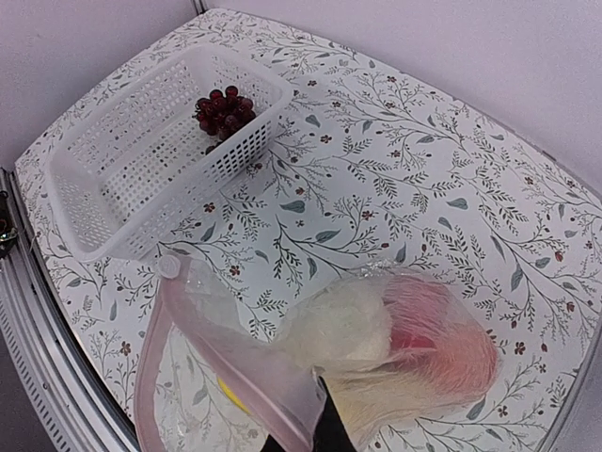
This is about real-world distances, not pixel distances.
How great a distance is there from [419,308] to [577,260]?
0.273 meters

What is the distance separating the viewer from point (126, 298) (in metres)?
0.387

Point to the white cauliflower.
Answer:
(339, 325)

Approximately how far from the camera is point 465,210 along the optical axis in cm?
39.9

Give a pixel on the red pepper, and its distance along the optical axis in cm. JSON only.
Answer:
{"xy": [435, 341], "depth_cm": 29.9}

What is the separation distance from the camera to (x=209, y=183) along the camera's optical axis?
0.405 meters

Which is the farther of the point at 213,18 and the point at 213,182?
the point at 213,18

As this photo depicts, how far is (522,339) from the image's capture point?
0.311 m

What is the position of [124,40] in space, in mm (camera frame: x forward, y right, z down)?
(683, -484, -500)

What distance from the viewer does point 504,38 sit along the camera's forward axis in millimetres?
362

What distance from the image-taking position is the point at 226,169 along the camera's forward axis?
40.8 cm

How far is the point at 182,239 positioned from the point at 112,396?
0.795 ft

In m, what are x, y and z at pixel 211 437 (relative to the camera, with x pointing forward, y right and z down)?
(0.290, -0.100, 0.235)

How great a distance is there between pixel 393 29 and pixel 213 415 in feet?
2.143

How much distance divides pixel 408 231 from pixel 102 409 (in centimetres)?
46.9

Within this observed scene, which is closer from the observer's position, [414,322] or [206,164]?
[414,322]

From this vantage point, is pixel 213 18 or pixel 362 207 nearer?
pixel 362 207

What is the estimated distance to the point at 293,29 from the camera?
25.42 inches

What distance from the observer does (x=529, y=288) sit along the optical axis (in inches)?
13.31
